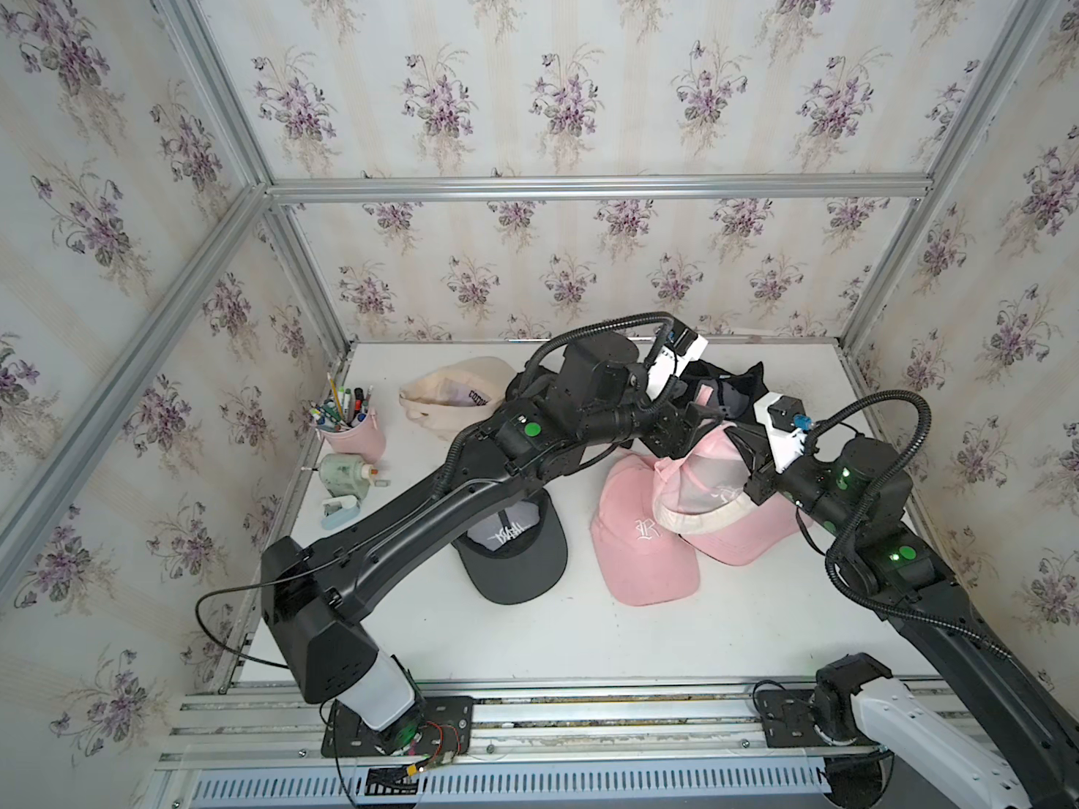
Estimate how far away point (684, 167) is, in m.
0.98
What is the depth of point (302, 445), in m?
1.12
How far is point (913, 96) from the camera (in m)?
0.88
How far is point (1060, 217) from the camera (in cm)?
75.9
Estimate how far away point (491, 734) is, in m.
0.75
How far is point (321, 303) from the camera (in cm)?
115.3
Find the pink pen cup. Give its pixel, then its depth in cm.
(345, 419), 99.0 cm
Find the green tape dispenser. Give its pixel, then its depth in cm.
(345, 475), 92.5 cm
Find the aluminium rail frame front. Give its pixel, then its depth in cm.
(621, 743), 74.1 cm
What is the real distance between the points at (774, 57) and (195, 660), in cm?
128.0
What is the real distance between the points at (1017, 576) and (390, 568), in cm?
92.4
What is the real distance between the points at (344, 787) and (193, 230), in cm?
82.9
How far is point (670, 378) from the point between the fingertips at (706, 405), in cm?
5.6
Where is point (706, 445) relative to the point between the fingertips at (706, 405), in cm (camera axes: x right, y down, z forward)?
1.9, 5.8, 7.8
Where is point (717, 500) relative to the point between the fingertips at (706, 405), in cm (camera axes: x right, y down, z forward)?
4.8, 14.6, 13.6
